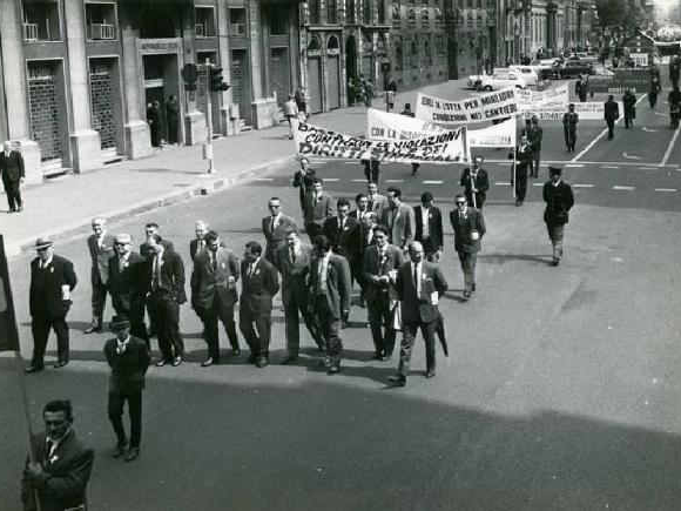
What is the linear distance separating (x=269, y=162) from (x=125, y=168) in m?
4.25

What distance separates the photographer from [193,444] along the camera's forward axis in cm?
926

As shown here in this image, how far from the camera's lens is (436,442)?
9.14 meters

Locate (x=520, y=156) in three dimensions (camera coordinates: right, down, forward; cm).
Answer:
(404, -221, 2277)

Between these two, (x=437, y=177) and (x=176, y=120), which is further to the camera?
(x=176, y=120)

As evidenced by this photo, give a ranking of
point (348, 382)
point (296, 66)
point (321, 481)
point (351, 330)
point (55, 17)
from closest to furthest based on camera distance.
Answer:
point (321, 481) → point (348, 382) → point (351, 330) → point (55, 17) → point (296, 66)

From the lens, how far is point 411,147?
19891 mm

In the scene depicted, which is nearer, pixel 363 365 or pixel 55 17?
pixel 363 365

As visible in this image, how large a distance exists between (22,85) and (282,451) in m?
20.2

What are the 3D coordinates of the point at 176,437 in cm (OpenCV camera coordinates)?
(-153, 170, 946)

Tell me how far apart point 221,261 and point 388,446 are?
12.1 feet

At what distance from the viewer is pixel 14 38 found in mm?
26219

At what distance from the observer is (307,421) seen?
9.77 meters

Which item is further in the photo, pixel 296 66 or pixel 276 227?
pixel 296 66

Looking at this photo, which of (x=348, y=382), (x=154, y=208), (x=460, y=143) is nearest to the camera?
(x=348, y=382)

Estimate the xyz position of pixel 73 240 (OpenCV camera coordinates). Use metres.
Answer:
(-5.28, -0.30, 20.05)

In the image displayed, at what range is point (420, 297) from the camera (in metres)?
10.9

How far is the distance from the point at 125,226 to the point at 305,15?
2684 cm

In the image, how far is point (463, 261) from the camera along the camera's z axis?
14586mm

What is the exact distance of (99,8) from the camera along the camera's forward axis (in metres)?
30.8

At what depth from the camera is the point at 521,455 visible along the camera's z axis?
8820 millimetres

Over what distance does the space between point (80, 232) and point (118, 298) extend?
8945mm

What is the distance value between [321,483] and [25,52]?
21414mm
